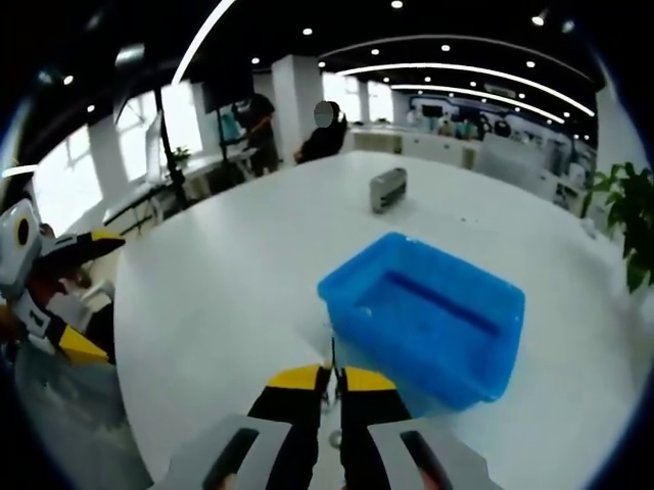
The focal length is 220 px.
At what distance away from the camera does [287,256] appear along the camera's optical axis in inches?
12.38

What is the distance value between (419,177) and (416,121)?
510.8cm

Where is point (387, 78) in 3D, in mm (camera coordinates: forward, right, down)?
(4139, 1544, -4893)

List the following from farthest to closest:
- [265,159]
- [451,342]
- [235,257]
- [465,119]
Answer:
1. [465,119]
2. [265,159]
3. [235,257]
4. [451,342]

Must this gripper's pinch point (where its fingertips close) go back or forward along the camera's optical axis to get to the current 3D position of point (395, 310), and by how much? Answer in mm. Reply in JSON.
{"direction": "forward", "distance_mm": 92}

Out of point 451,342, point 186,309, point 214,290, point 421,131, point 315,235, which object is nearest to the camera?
point 451,342

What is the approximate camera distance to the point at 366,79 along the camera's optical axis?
13.759 ft

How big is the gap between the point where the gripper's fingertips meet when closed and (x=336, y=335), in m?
0.077

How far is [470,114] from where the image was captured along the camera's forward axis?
10.740 ft

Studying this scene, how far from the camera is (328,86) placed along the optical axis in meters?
3.844

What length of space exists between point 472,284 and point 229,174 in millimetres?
1924

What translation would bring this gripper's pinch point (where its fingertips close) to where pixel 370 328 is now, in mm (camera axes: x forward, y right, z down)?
(27, 25, -11)

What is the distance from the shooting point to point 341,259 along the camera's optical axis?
0.975 ft

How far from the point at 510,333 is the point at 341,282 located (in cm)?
17.3

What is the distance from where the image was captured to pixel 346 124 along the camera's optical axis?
66.27 inches

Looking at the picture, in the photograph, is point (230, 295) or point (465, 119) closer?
point (230, 295)

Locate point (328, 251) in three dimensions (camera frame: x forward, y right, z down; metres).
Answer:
(0.316, -0.003, -0.012)

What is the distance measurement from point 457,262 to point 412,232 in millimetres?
157

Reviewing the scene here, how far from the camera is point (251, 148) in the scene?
6.516 ft

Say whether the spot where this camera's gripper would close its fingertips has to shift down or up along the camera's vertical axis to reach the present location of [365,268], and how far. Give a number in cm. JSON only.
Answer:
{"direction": "up", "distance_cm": 5.2}

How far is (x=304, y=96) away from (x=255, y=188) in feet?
11.771

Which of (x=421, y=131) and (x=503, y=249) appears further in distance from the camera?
(x=421, y=131)

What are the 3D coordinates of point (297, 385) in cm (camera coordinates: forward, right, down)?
(7.9, -1.4, 5.3)

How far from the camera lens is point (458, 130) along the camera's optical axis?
3.671 metres

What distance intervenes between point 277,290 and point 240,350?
9.0cm

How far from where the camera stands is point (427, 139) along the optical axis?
2053 millimetres

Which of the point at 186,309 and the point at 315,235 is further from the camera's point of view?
the point at 315,235
